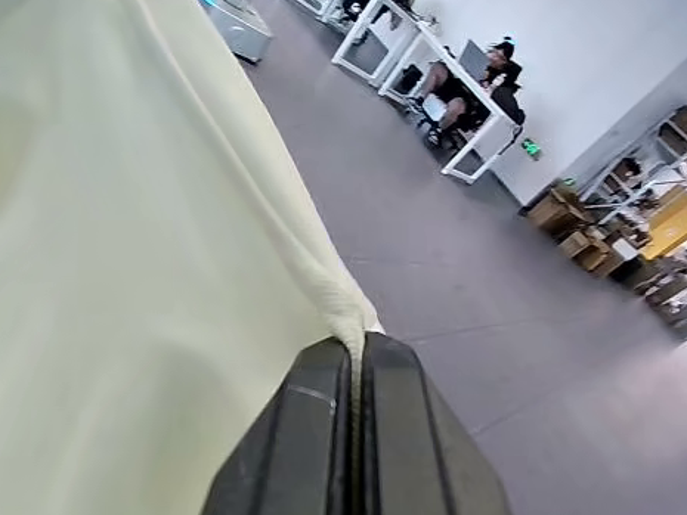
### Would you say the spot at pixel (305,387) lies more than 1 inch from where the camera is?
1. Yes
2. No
1. Yes

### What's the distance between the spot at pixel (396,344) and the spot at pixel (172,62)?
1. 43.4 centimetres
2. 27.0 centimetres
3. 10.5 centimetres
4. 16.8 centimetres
3. 10.5 centimetres

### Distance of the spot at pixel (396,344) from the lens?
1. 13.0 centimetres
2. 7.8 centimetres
2. 7.8 centimetres

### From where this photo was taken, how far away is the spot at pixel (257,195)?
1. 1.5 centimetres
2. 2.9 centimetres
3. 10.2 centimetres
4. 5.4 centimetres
3. 10.2 centimetres

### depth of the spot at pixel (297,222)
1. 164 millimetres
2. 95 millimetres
2. 95 millimetres

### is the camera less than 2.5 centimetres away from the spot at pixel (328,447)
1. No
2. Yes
1. No

